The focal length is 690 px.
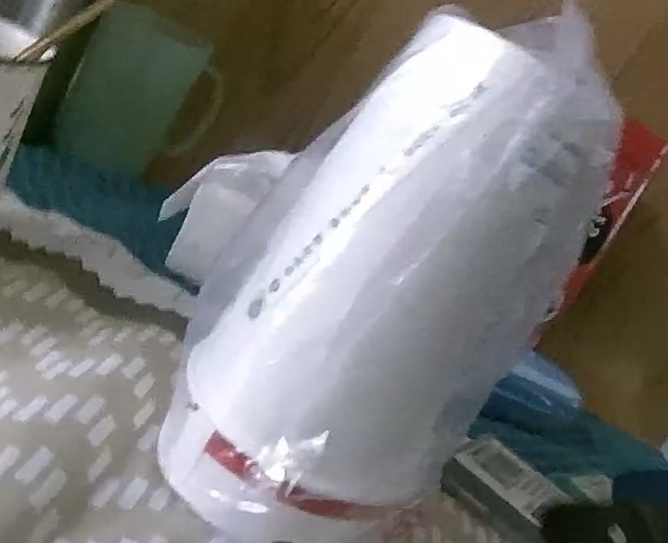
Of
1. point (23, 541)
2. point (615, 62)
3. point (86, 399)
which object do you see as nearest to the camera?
point (23, 541)

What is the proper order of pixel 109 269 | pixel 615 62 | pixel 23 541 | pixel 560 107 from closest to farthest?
pixel 23 541 → pixel 560 107 → pixel 109 269 → pixel 615 62

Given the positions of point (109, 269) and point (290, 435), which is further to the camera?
point (109, 269)

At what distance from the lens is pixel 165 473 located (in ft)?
0.64

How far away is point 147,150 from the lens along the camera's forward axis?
455mm

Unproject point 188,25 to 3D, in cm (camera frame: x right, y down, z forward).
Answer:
(-11.2, -18.4, 48.7)

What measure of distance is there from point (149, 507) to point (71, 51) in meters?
0.33

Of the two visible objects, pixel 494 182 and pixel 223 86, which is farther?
pixel 223 86

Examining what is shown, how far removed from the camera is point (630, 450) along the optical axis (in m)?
0.44

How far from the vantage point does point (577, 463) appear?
0.36 metres

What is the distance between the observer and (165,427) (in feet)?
0.67

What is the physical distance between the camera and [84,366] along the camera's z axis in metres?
0.22

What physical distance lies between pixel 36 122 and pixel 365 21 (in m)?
0.23

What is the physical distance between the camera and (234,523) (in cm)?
17.9

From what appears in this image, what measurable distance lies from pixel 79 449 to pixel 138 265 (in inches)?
5.72

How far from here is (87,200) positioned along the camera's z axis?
0.37m

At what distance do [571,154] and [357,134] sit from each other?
0.06 metres

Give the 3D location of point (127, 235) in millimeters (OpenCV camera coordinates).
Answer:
(-106, -21, 346)

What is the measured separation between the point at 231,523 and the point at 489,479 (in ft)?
0.43

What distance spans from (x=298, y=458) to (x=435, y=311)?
0.05 meters

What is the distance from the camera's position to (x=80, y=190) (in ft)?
1.23

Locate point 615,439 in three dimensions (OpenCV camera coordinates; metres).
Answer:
(0.197, 0.116, 0.448)

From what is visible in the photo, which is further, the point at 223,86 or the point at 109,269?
the point at 223,86
